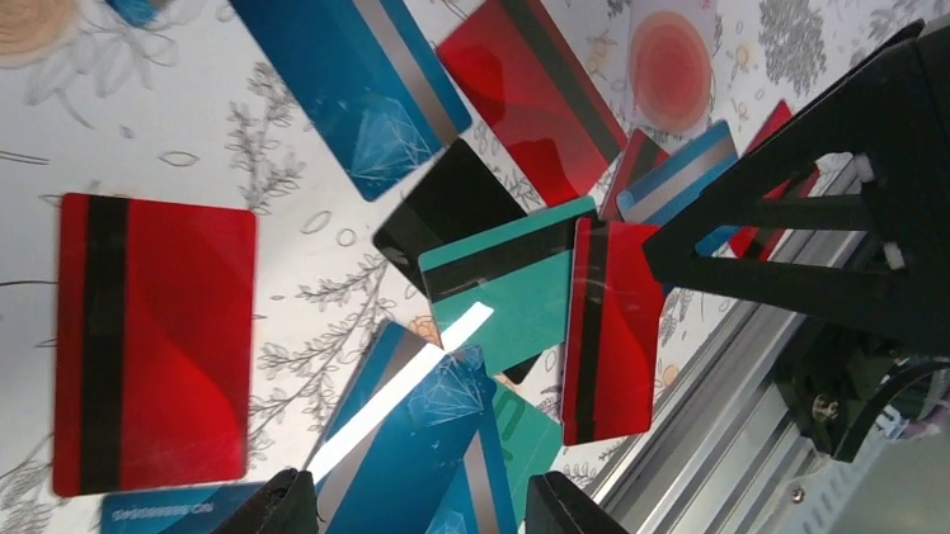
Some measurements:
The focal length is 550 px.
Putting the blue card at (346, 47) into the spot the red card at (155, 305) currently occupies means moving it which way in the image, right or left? left
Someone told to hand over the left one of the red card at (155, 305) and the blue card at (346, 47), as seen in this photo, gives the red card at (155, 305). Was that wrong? no
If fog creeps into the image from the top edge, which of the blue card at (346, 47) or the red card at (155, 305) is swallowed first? the blue card
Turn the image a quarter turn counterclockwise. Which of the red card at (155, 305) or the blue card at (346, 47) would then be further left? the blue card
